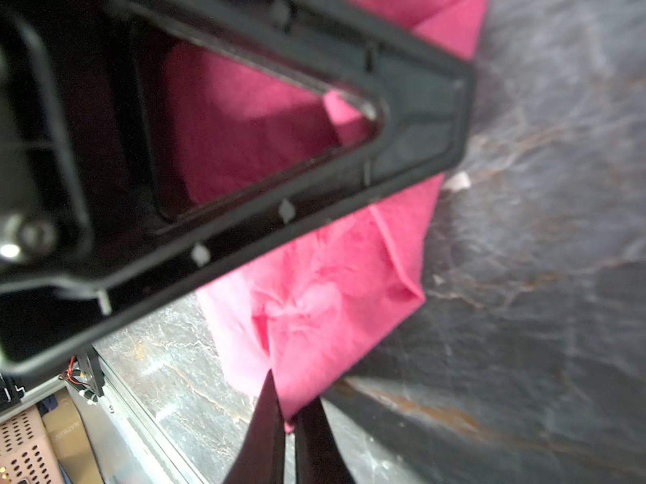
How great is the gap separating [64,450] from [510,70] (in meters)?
0.893

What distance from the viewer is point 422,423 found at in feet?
0.263

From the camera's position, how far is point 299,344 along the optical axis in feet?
0.257

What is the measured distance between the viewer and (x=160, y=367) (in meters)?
0.188

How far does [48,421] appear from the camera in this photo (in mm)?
534

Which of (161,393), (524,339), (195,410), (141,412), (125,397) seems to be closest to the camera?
(524,339)

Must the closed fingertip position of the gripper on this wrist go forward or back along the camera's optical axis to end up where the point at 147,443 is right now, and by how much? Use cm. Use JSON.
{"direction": "forward", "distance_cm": 17.7}

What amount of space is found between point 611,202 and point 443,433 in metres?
0.062

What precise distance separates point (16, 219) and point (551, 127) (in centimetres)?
8.2

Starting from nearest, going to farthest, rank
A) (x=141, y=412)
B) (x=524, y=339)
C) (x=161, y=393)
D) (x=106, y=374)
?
(x=524, y=339), (x=161, y=393), (x=141, y=412), (x=106, y=374)

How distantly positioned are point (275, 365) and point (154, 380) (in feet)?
0.606

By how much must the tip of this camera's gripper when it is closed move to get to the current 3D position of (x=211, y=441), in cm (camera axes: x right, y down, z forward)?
(-5.9, 7.3, 7.5)

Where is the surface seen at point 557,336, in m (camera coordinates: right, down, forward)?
(0.044, 0.017, 0.058)

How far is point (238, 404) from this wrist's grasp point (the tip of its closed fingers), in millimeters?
60

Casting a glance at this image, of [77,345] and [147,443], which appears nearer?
[77,345]

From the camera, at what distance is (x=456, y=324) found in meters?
0.067

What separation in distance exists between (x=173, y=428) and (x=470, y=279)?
0.248 meters

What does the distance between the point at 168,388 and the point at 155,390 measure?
3.0 centimetres

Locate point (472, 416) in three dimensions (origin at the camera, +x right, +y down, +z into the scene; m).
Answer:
(0.035, 0.039, 0.072)

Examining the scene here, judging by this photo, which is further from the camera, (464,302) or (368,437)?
(368,437)

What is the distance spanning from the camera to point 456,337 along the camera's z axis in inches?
2.68

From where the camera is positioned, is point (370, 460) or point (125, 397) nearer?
point (370, 460)

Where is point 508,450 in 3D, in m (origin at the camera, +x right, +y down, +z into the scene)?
(0.042, 0.045, 0.070)

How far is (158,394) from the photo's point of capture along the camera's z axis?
0.681 ft

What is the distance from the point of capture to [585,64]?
4.5 centimetres

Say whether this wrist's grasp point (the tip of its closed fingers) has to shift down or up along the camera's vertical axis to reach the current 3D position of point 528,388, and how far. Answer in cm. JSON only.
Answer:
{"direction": "up", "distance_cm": 1.8}

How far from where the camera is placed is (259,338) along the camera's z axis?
0.091 metres
